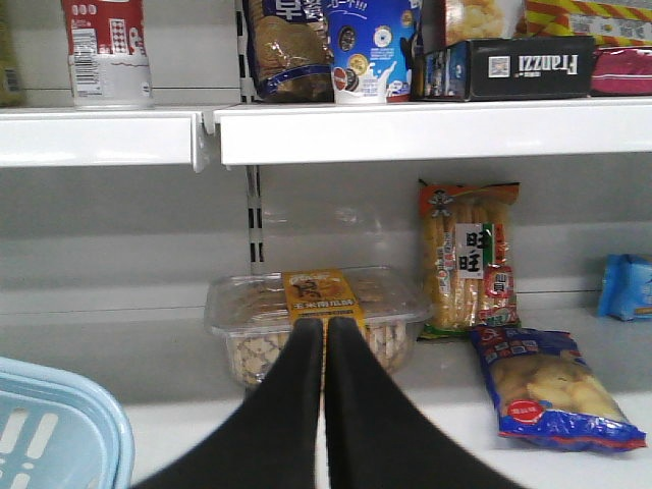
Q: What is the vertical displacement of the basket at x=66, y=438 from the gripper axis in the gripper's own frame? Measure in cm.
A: It's 15.0cm down.
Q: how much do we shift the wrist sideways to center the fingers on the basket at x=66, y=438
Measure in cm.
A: 15.0cm to the left, roughly.
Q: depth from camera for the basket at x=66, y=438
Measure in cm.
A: Somewhere near 29.4cm.
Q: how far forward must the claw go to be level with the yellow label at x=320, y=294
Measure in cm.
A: About 37.7cm, forward only.
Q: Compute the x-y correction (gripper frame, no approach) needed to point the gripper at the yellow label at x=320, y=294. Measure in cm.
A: You'd move 0.2cm to the left and 19.2cm down.
